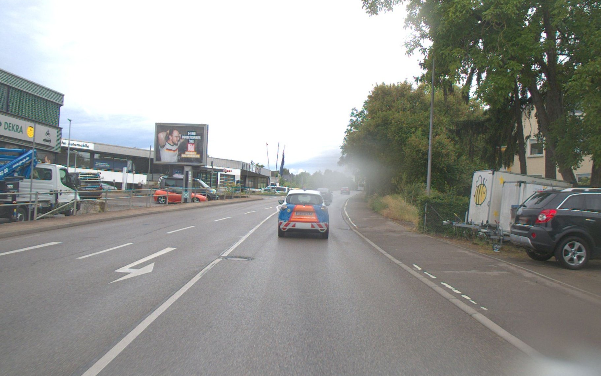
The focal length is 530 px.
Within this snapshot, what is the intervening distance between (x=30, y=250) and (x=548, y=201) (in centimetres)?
1144

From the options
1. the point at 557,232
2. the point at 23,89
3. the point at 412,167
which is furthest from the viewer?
the point at 412,167

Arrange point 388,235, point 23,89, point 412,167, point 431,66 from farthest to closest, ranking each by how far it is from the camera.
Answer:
point 412,167
point 23,89
point 431,66
point 388,235

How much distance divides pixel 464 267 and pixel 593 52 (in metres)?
10.2

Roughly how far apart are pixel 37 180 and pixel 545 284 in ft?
60.8

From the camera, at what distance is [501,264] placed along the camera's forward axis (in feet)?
37.0

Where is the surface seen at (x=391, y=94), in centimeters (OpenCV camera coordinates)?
(776, -756, 4518)

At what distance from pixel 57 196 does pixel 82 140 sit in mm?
49437

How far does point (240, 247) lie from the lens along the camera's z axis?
1381 cm

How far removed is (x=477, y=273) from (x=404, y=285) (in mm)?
2180

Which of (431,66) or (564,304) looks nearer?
(564,304)

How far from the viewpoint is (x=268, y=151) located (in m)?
75.1

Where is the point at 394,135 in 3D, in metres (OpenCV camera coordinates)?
(7.30, -3.91, 41.31)

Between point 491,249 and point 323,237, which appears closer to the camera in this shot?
point 491,249

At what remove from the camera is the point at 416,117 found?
42059 mm

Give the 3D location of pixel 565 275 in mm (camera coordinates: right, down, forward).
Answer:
(4993, 1574, 9980)

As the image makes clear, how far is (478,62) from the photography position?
59.3ft

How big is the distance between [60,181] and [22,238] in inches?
325

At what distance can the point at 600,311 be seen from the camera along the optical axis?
7080mm

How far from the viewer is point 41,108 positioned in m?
32.8

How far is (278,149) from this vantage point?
241ft

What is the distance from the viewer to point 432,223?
2102 cm

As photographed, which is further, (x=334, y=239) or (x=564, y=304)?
(x=334, y=239)
